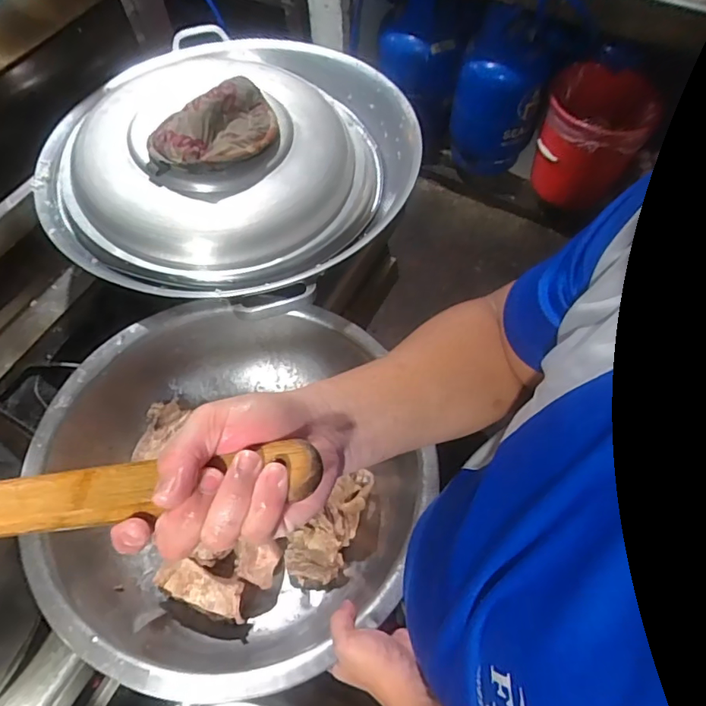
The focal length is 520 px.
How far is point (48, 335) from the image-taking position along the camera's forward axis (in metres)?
0.85

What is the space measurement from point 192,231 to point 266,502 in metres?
0.50

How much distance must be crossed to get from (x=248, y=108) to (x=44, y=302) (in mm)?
471

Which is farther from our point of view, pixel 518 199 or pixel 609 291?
pixel 518 199

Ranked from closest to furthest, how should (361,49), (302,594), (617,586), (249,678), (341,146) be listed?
(617,586) < (249,678) < (302,594) < (341,146) < (361,49)

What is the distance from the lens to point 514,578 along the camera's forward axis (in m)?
0.29

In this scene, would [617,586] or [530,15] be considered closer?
[617,586]

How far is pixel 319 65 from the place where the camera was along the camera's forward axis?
36.01 inches

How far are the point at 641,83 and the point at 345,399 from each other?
1.73 meters

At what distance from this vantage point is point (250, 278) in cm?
71.9

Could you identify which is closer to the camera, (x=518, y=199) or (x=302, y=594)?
(x=302, y=594)

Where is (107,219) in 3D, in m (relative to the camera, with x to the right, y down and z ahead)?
(-0.331, -0.180, 0.705)

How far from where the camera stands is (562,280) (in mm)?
327

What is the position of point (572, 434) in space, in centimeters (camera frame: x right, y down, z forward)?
(11.8, 4.4, 28.1)

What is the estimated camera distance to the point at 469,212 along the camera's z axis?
6.326 ft

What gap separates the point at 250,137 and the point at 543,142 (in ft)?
3.83

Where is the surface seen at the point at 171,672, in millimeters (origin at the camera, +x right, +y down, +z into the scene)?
(-175, 309, 506)

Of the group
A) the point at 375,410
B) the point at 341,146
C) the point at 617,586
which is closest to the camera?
the point at 617,586

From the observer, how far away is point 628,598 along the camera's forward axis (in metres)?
0.22

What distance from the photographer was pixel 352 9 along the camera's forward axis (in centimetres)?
156.9

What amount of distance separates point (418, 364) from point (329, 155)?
1.574ft

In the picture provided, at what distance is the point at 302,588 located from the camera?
2.169 feet

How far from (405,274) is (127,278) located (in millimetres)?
1235
